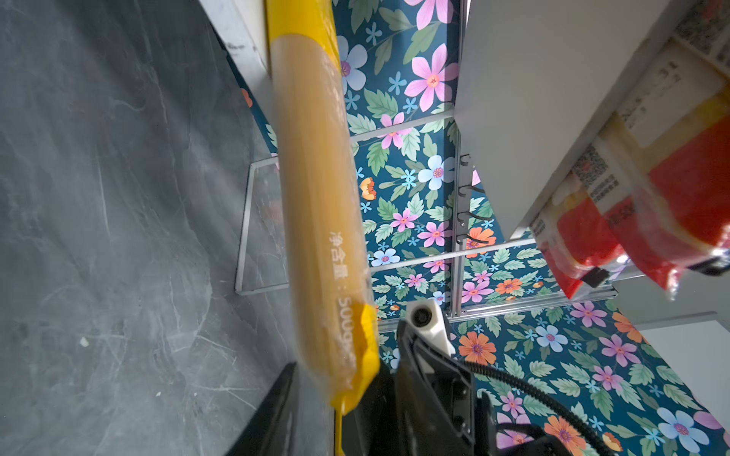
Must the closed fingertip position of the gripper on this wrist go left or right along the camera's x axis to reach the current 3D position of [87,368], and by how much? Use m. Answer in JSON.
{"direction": "left", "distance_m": 0.166}

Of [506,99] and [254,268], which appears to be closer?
[506,99]

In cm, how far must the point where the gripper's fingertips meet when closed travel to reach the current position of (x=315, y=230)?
5.2

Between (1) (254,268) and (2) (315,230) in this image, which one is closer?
(2) (315,230)

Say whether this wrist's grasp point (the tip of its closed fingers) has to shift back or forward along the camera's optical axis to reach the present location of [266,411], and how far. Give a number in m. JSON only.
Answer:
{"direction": "back", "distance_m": 0.025}

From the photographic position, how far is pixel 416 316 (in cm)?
26.1

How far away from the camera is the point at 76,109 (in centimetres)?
18.2

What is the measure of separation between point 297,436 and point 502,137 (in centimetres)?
48.6

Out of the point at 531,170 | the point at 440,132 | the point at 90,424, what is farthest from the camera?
the point at 440,132

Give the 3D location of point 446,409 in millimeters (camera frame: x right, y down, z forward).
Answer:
(60, 104, 159)

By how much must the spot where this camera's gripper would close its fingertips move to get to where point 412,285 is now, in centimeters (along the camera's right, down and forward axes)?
(21.5, 13.0, 79.0)

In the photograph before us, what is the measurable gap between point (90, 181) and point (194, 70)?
21.0 centimetres

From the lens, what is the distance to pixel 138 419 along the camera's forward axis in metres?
0.185

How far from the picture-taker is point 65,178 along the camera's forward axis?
6.64 inches

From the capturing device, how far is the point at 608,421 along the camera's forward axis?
0.692 m

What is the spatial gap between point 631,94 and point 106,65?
0.362m

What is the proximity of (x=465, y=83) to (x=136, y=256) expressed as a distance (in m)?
0.382

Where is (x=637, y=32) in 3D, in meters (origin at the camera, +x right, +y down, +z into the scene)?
(0.129, -0.083, 0.114)

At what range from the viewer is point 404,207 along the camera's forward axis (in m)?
0.669

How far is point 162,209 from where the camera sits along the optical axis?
0.237 metres

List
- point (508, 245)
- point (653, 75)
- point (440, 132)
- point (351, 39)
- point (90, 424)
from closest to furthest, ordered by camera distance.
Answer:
point (653, 75)
point (90, 424)
point (508, 245)
point (351, 39)
point (440, 132)

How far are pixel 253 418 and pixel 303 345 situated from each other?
0.083 feet

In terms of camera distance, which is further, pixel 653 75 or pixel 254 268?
pixel 254 268

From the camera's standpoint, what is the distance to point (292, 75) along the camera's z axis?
104 millimetres

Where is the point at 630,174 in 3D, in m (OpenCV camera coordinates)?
(0.154, -0.029, 0.139)

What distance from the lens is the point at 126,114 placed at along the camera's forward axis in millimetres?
221

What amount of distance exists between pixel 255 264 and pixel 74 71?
0.256m
